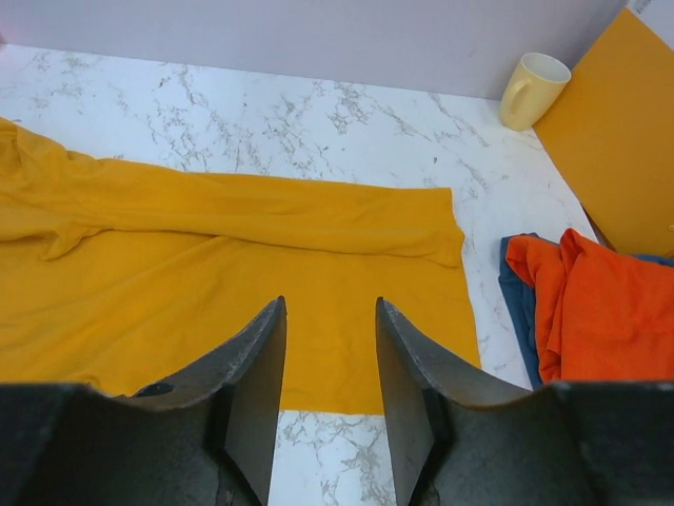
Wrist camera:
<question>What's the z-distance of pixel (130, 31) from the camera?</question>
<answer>24.6 inches</answer>
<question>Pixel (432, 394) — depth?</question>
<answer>2.8 inches</answer>
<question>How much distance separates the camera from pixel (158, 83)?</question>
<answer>24.9 inches</answer>
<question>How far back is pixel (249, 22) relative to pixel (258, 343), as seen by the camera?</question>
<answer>20.4 inches</answer>
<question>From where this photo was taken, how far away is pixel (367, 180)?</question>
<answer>22.8 inches</answer>
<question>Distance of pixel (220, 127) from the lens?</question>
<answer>23.6 inches</answer>
